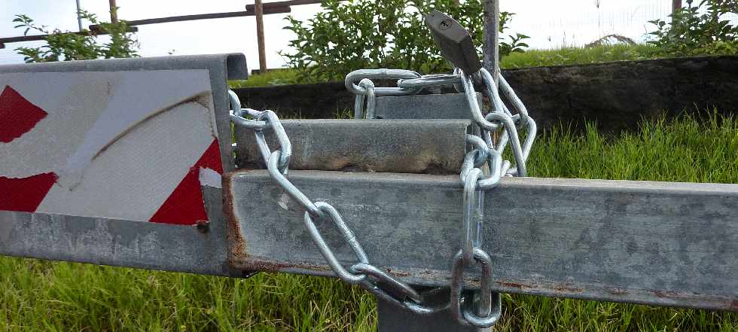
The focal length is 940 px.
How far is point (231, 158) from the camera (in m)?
1.090
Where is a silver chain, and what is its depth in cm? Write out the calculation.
Location: (471, 175)
Opposite edges: (229, 91), (491, 258)
Span in the image = √((491 − 229)² + (258 − 91)²) = 311 px
Actual span ≈ 33.0 cm
Depth = focal length × actual span ÷ span in the image = 940 × 33.0 ÷ 311 = 99.7 cm
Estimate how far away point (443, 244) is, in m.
0.975
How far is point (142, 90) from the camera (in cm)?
110.0
